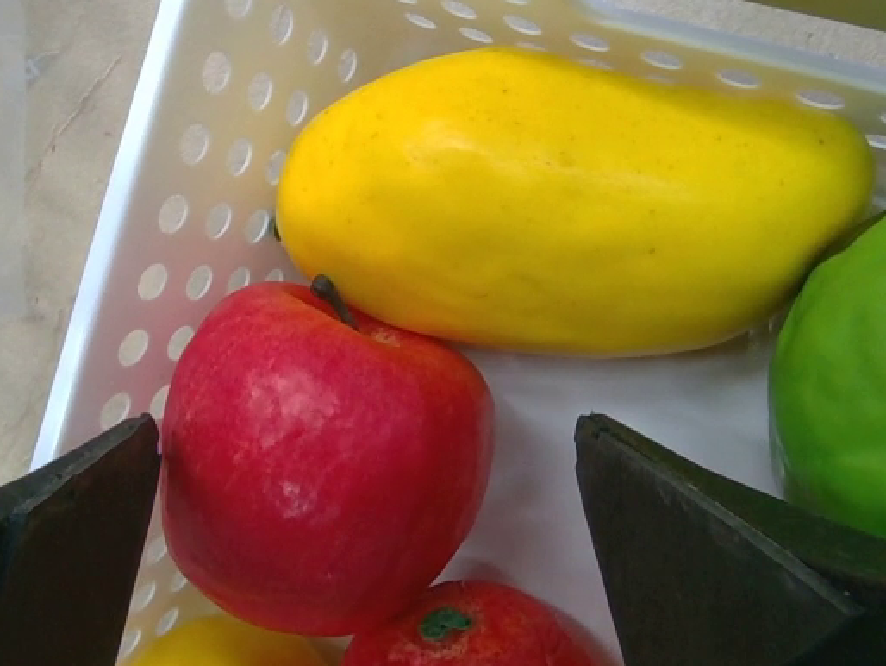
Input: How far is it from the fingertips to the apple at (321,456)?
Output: 1.6 centimeters
